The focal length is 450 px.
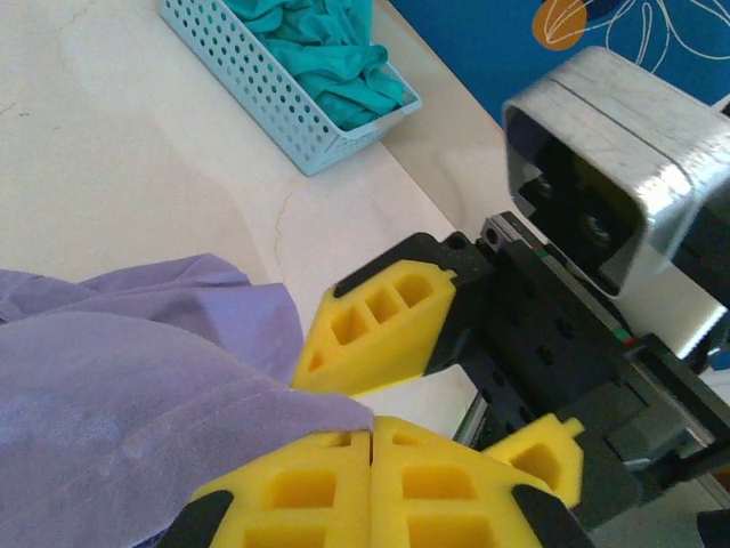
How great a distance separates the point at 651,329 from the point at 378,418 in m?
0.097

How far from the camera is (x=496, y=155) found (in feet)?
2.109

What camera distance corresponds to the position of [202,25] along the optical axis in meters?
0.495

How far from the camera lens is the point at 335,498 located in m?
0.063

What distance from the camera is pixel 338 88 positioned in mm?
538

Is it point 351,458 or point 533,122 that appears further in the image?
point 533,122

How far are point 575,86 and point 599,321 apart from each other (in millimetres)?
70

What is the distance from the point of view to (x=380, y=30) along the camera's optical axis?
0.643 m

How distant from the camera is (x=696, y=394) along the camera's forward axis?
11.7 centimetres

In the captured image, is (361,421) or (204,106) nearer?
(361,421)

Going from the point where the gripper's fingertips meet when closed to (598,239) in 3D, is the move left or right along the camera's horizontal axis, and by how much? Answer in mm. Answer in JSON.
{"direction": "right", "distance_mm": 54}

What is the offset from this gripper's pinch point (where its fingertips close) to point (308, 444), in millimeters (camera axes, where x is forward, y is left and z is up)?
(-16, 11, 5)

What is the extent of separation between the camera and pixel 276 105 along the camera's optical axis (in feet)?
1.640

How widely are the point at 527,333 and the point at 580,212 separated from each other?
0.176ft

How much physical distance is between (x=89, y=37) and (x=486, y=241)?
49.2cm

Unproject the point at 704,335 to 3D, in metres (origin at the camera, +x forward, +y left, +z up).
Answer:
(0.145, -0.111, -0.020)

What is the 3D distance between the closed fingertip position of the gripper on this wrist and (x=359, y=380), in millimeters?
54

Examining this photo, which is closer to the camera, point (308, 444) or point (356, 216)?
point (308, 444)

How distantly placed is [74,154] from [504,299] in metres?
0.389

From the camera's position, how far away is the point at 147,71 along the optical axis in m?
0.473

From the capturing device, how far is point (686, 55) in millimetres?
489

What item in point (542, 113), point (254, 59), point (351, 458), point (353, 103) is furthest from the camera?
point (353, 103)

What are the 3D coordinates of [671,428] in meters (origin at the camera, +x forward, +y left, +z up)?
(0.110, -0.076, -0.038)

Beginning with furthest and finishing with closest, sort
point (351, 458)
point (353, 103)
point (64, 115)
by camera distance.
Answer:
point (353, 103)
point (64, 115)
point (351, 458)

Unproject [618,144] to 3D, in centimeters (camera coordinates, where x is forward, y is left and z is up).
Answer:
(8.5, -4.9, 2.5)

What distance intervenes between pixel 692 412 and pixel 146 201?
0.409m

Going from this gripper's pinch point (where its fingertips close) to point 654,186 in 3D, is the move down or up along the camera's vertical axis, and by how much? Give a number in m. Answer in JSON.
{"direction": "up", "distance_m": 0.051}
